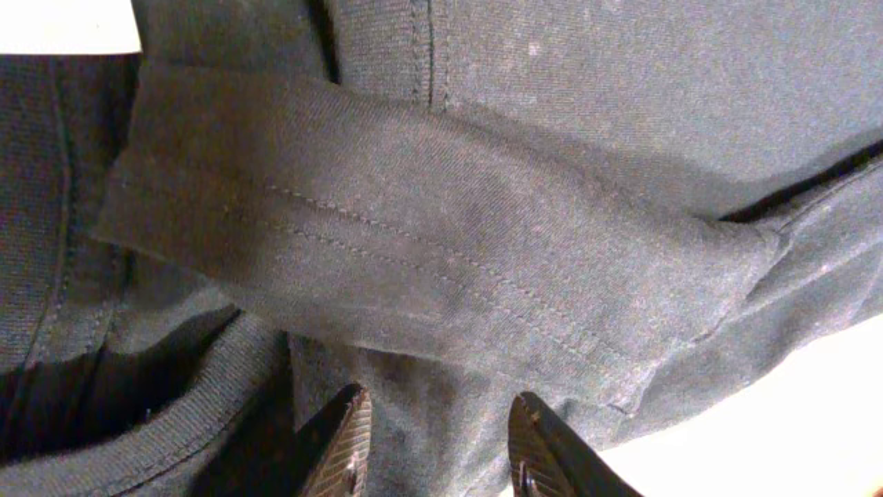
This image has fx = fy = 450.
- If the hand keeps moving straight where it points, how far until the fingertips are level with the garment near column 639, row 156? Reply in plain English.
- About 65 millimetres along the axis.
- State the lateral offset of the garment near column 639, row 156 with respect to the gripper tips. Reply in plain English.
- My estimate is 61 millimetres to the right.
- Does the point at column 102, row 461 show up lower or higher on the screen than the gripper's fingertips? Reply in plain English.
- In the photo, the point at column 102, row 461 appears lower than the gripper's fingertips.
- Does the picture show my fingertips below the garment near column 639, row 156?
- Yes.
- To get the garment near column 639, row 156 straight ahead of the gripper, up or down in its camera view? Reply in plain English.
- The answer is up.
